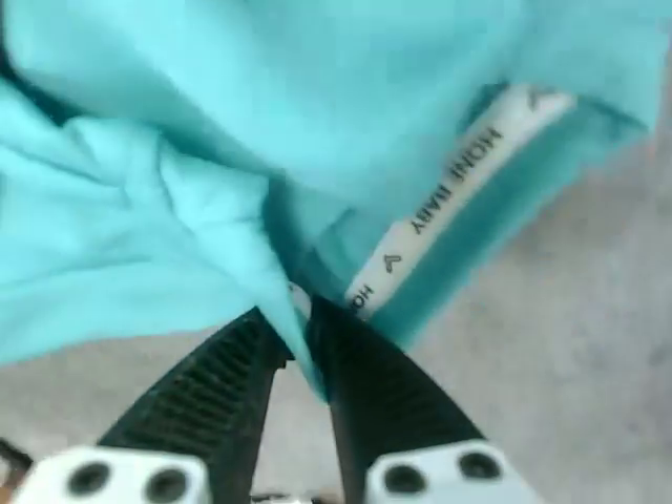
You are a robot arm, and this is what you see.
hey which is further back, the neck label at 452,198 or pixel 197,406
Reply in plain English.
Between the neck label at 452,198 and pixel 197,406, the one lying at greater depth is the neck label at 452,198.
